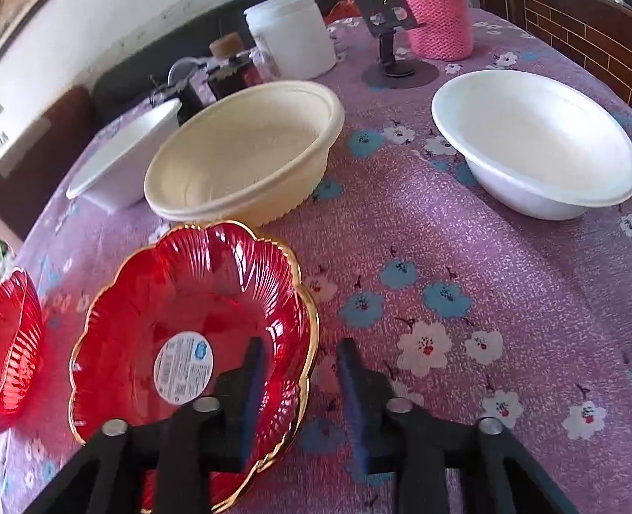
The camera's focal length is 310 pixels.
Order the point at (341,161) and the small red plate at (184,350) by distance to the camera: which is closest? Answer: small red plate at (184,350)
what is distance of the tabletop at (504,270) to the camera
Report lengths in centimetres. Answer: 12.5
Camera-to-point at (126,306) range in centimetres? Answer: 16.9
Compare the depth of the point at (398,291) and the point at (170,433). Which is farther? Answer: point at (398,291)
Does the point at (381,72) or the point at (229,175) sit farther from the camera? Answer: point at (381,72)
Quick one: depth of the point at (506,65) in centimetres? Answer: 23.4
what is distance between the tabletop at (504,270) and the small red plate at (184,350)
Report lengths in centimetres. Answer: 17.4
